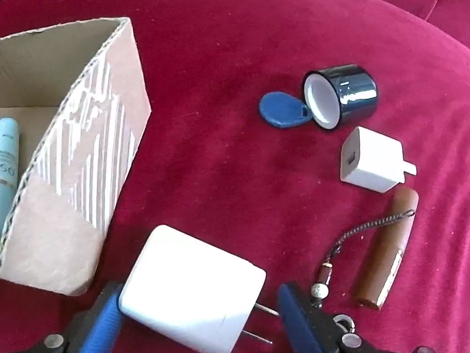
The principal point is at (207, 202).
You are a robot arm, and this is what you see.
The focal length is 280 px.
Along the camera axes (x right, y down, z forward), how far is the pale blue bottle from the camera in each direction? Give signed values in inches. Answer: -4.6, -1.1, 4.9
